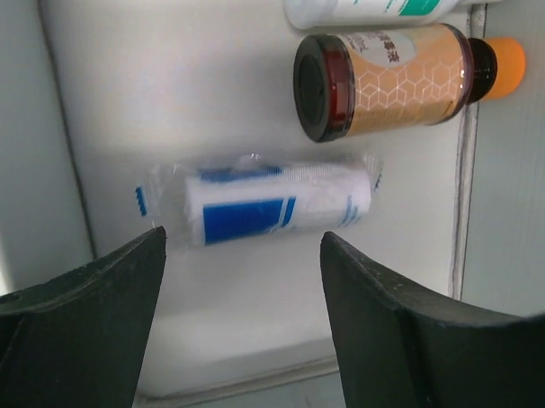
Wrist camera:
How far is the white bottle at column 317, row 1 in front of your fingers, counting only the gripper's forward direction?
6.1 cm.
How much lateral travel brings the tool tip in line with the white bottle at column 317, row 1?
Right by 2.9 cm.
